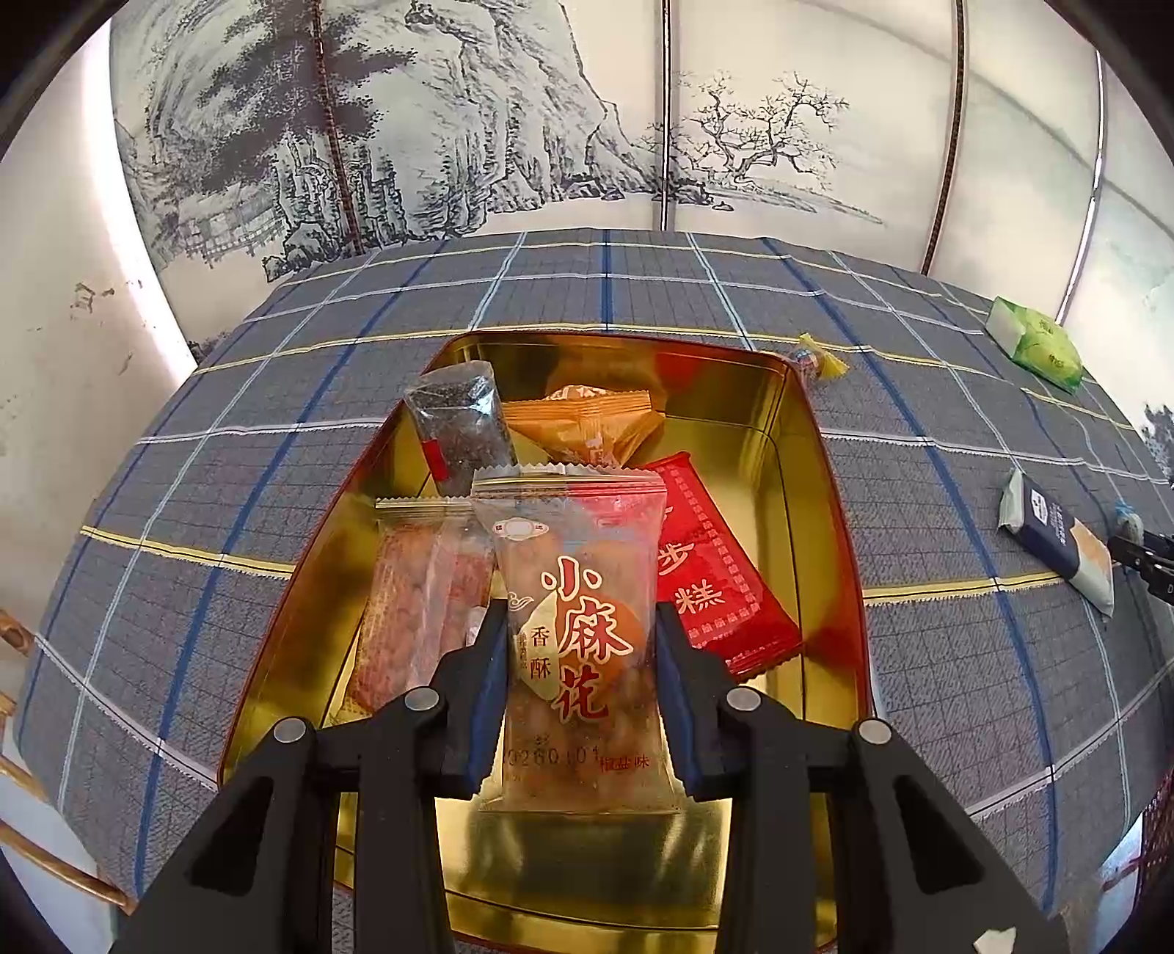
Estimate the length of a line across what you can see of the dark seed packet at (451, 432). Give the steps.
Real size ~ 3.4 cm
Edges: (423, 443), (501, 413)
Size in the image = sqrt((501 - 423)**2 + (443 - 413)**2) = 84 px
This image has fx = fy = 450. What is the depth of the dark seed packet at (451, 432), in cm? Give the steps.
Depth = focal length * real size / size in the image = 450 * 3.4 / 84 = 18.2 cm
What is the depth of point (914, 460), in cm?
22.4
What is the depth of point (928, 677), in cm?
14.0
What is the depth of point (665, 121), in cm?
47.9
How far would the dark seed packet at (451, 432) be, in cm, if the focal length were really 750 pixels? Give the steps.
Depth = focal length * real size / size in the image = 750 * 3.4 / 84 = 30.4 cm
